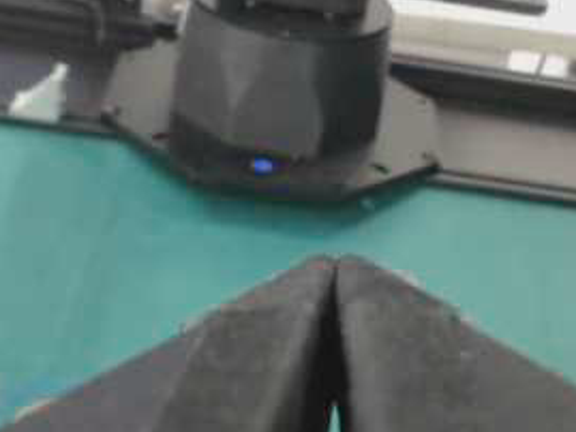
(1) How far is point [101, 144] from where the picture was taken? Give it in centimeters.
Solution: Approx. 79.7 cm
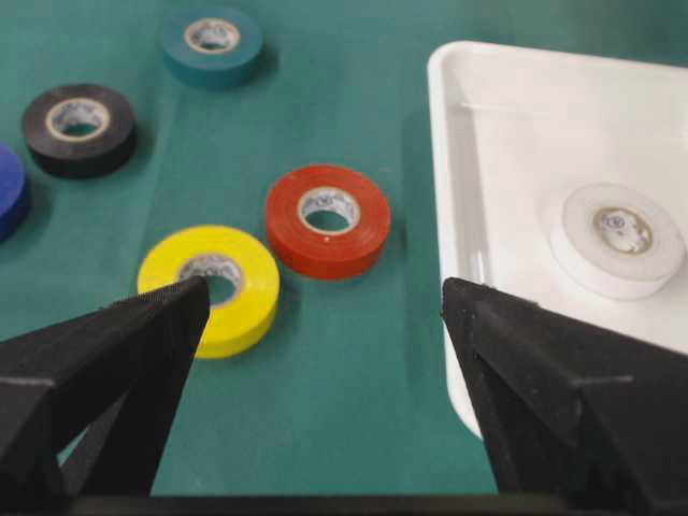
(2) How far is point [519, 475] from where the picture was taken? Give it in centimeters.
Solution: Approx. 11.6 cm
